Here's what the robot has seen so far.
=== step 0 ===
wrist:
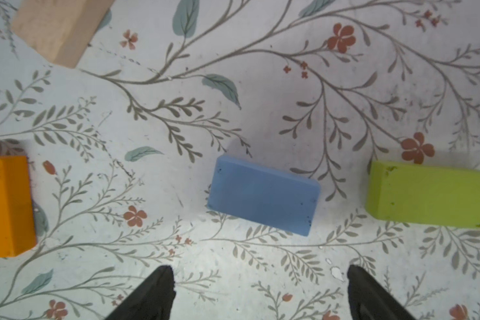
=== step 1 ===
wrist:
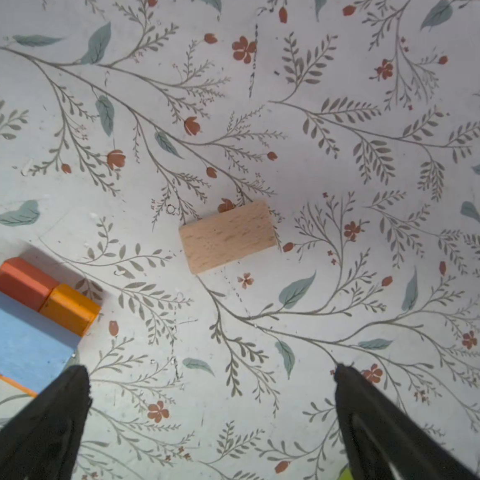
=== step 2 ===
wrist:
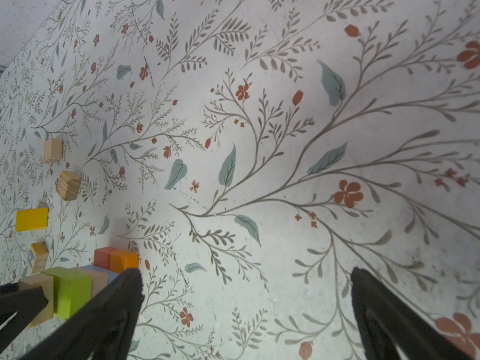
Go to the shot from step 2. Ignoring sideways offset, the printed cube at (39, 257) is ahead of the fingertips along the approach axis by 17.2 cm.
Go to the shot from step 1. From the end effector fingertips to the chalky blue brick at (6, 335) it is 11.7 cm.
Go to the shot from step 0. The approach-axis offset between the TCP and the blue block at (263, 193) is 3.8 cm.
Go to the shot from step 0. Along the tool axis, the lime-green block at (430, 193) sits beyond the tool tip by 3.5 cm.
